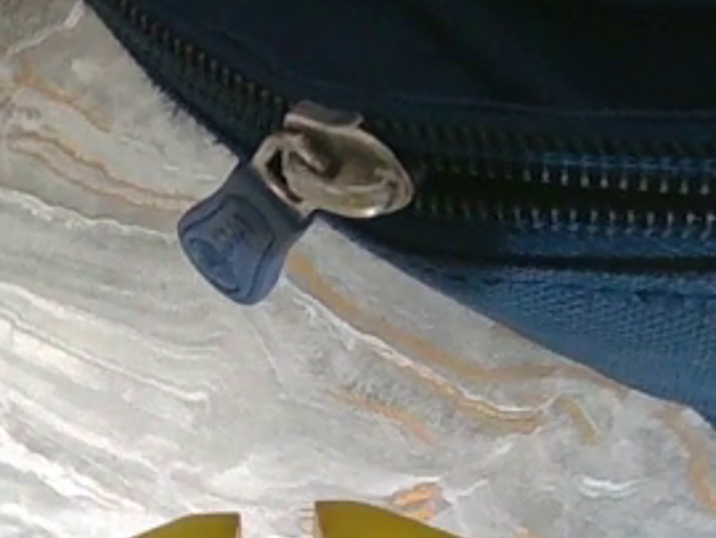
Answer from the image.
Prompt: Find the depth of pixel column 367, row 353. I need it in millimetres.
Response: 169 millimetres.

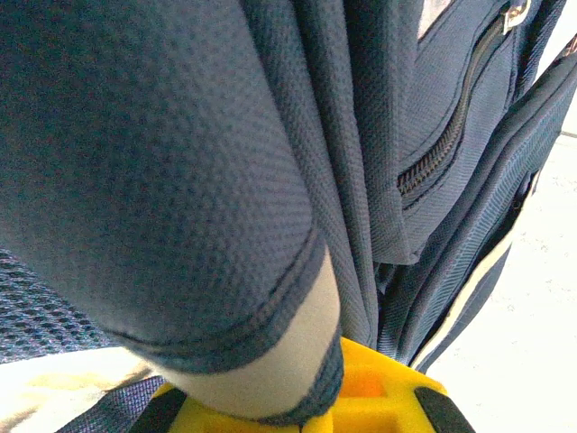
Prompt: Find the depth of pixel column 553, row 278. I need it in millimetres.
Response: 576 millimetres.

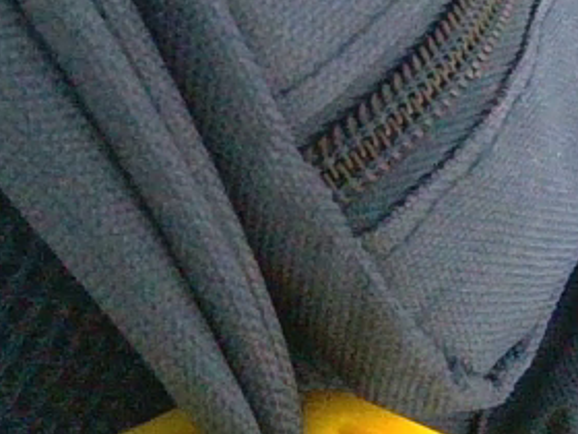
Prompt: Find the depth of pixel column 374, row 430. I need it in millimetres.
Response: 82 millimetres.

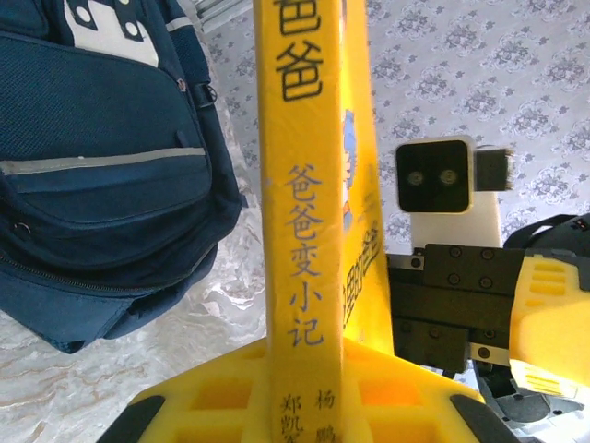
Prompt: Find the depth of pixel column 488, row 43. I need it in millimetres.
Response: 613 millimetres.

